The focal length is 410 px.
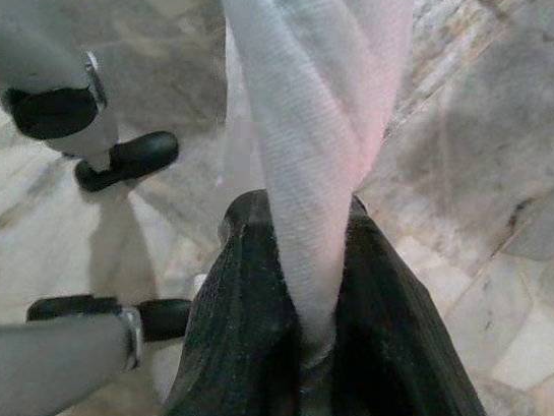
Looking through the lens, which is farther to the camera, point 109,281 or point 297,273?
point 109,281

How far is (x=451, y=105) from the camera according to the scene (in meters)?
0.81

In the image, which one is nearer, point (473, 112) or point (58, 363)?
point (58, 363)

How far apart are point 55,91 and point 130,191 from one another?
35.1 centimetres

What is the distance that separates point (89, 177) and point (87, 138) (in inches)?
9.72

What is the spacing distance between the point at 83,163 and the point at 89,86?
0.976 ft

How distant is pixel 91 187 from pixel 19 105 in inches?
13.50

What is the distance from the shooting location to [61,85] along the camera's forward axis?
1.312 ft

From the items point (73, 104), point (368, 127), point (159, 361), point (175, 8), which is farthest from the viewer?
point (175, 8)

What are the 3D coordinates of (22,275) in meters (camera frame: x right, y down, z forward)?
(-0.433, 0.114, 0.707)

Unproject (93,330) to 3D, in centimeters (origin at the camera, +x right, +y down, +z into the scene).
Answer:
(-16.2, 10.7, 36.6)

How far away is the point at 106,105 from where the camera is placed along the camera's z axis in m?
0.47

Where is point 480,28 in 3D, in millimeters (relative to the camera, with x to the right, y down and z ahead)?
(426, -375, 842)

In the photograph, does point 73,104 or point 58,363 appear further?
point 73,104

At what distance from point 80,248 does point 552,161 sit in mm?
904

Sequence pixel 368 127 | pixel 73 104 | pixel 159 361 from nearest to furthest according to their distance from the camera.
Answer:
pixel 368 127
pixel 73 104
pixel 159 361

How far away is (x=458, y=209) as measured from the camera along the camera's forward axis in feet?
2.54

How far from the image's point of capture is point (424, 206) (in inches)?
30.34

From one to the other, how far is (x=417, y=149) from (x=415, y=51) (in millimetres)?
208

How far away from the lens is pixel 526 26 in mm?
850

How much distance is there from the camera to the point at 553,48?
84.5cm

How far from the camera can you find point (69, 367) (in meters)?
0.32

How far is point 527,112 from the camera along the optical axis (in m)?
0.82
